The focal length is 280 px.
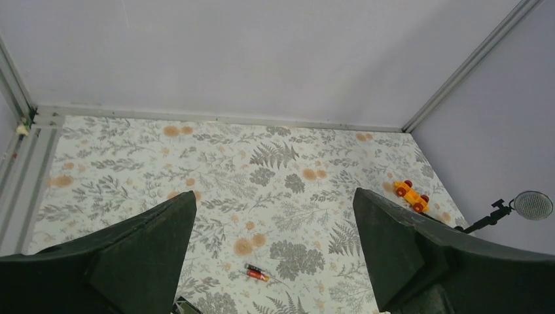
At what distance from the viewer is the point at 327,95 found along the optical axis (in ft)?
2.835

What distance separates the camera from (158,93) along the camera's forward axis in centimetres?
71.3

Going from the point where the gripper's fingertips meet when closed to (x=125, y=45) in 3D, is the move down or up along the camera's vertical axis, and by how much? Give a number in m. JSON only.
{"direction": "up", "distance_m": 0.264}

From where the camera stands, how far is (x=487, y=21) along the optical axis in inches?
30.69

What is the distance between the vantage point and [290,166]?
790 millimetres

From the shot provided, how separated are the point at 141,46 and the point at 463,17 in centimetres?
82.0

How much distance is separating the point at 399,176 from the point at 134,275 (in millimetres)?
935

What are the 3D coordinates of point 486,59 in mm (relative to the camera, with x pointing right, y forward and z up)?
(634, 848, 305)

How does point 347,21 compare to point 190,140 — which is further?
point 190,140

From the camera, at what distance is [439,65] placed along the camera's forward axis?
87.6cm

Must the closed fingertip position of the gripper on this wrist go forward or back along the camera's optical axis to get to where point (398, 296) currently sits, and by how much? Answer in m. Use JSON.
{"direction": "back", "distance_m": 0.053}

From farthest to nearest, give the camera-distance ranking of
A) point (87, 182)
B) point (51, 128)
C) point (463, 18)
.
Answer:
1. point (463, 18)
2. point (51, 128)
3. point (87, 182)

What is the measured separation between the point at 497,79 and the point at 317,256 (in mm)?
742

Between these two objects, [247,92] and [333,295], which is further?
[247,92]

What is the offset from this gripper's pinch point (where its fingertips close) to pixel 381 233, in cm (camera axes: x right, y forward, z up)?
(4.3, -3.7, -1.1)

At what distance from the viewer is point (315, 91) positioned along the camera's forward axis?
841mm

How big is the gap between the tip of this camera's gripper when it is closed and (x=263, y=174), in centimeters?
59.5

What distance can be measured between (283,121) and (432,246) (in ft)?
2.722

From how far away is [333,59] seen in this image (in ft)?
2.485

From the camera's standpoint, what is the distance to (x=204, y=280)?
0.541 metres

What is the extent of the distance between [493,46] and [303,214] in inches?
29.79

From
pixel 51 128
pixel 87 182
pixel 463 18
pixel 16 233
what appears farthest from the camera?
pixel 463 18

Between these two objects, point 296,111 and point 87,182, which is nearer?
point 87,182

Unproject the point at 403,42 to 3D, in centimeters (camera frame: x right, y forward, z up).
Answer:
(34.1, 76.5, 32.3)

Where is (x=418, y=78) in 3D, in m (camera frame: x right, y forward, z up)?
(0.450, 0.901, 0.262)

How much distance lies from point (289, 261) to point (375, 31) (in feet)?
1.982

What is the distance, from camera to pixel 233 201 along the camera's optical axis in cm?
66.7
